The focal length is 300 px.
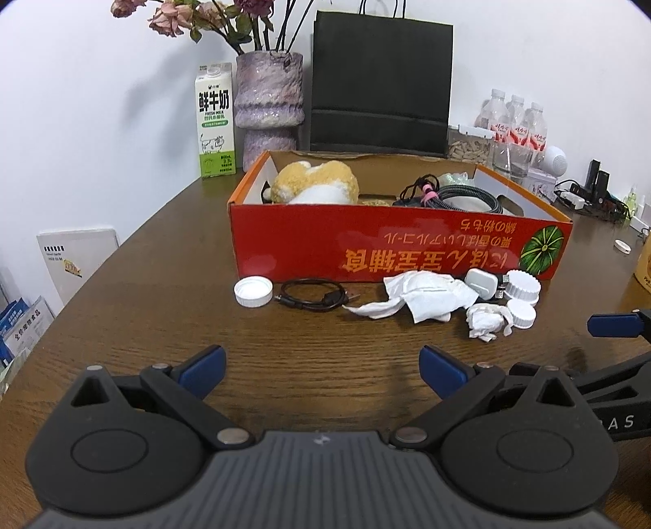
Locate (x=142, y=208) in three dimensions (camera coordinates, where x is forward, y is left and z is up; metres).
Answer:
(0.701, 0.484, 0.172)

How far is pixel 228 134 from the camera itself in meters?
0.53

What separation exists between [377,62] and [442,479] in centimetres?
57.6

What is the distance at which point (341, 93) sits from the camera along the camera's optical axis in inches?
18.62

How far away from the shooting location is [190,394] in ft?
0.25

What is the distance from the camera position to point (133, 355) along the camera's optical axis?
17.7 cm

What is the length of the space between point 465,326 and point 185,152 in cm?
68.3

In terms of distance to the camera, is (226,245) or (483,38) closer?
(226,245)

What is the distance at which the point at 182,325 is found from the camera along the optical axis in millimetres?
207

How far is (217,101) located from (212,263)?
38.8 cm

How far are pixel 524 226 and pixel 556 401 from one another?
0.21 meters

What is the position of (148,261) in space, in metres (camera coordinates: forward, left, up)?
(0.283, 0.183, 0.011)

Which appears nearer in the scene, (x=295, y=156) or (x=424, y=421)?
(x=424, y=421)

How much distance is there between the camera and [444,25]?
0.38 meters

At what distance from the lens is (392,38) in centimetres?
41.3

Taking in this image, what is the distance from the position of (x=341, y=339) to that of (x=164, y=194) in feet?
2.24

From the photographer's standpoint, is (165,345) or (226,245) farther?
(226,245)

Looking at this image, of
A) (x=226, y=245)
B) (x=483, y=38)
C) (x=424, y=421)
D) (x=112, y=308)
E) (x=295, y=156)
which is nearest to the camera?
(x=424, y=421)

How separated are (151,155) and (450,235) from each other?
708 millimetres

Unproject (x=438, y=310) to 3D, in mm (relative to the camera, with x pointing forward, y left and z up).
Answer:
(198, -79, -26)

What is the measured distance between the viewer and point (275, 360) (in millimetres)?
185

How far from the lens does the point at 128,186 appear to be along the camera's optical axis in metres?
0.67

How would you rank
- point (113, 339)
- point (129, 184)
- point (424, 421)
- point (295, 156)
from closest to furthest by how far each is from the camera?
point (424, 421), point (113, 339), point (295, 156), point (129, 184)
